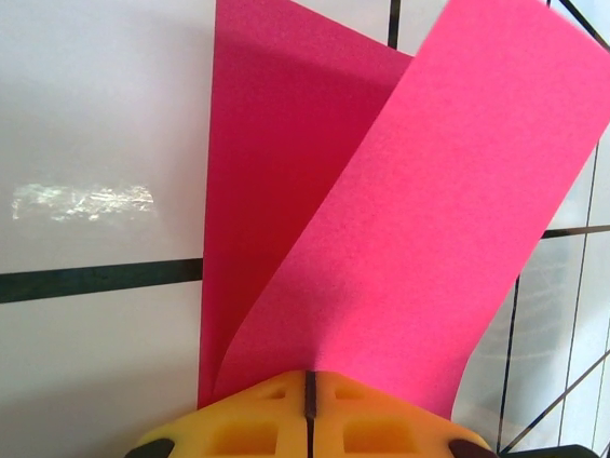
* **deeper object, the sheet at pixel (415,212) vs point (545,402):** point (545,402)
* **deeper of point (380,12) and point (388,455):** point (380,12)
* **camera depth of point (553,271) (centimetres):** 21.3
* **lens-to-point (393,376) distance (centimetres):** 11.4
